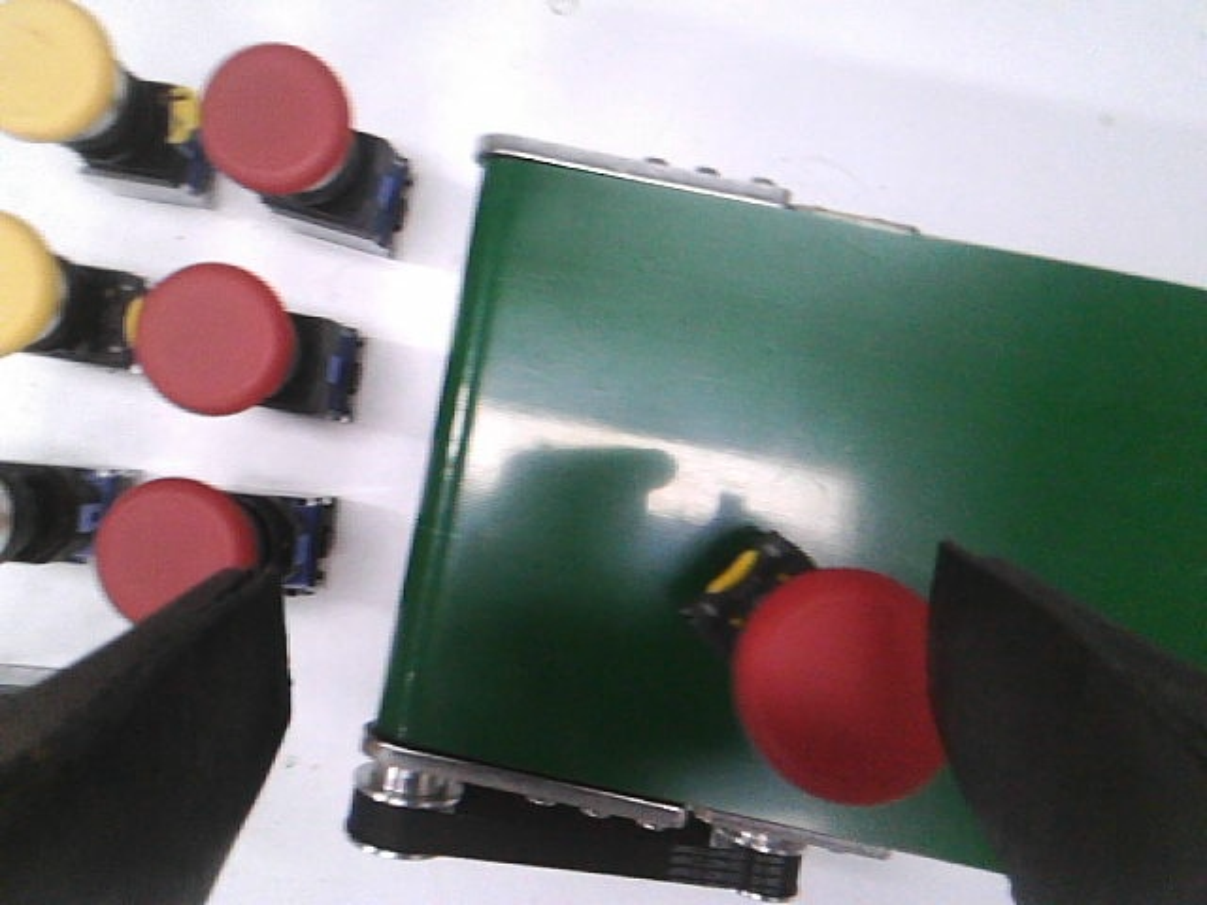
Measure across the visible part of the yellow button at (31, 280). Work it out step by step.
True span ≈ 2.8 cm
Edge pixels: (31, 227), (31, 342)
Apparent span = 342 - 227 = 115 px
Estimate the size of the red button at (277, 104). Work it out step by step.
True span ≈ 3.7 cm
Edge pixels: (277, 44), (277, 193)
Apparent span = 193 - 44 = 149 px
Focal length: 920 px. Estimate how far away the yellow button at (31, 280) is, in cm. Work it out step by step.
Depth = focal length × true span / apparent span = 920 × 2.8 / 115 = 22.4 cm
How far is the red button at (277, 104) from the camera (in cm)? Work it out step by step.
Depth = focal length × true span / apparent span = 920 × 3.7 / 149 = 22.8 cm
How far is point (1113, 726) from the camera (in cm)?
7.4
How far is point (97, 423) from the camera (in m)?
0.30
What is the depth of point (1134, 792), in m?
0.07
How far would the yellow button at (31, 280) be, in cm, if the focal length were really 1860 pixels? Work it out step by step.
Depth = focal length × true span / apparent span = 1860 × 2.8 / 115 = 45.3 cm
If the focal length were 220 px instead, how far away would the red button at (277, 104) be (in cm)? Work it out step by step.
Depth = focal length × true span / apparent span = 220 × 3.7 / 149 = 5.5 cm
